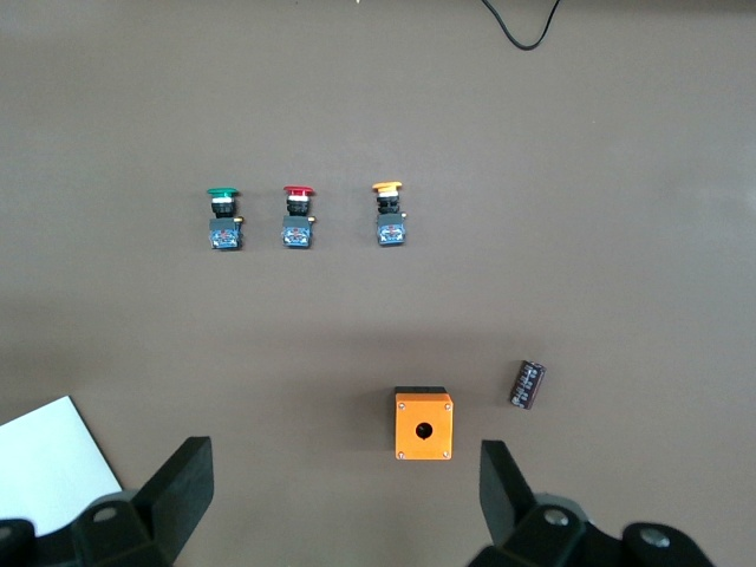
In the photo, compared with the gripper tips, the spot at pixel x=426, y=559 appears lower.
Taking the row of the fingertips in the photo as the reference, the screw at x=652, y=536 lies below it.
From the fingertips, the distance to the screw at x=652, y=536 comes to 3.8 in.
